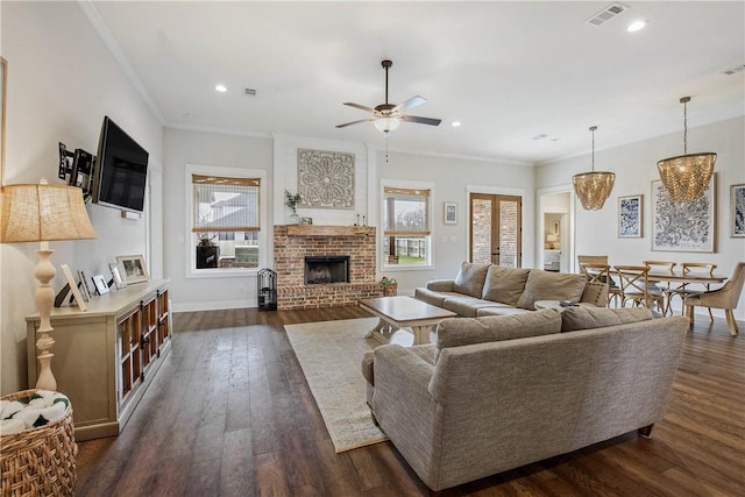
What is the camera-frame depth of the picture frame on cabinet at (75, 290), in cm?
209.0
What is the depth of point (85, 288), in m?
2.502
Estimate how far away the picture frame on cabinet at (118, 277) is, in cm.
312.1
